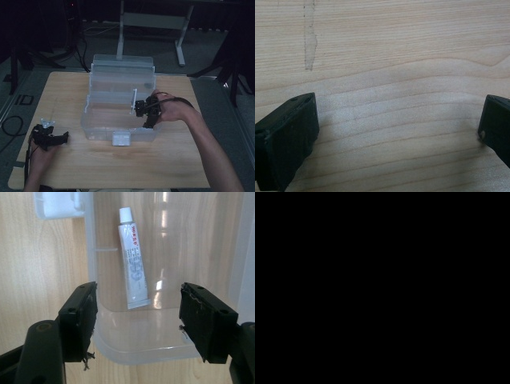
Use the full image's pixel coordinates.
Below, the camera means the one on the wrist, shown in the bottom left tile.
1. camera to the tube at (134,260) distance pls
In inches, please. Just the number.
8.2
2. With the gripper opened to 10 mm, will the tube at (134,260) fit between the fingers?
No
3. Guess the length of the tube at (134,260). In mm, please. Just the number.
122
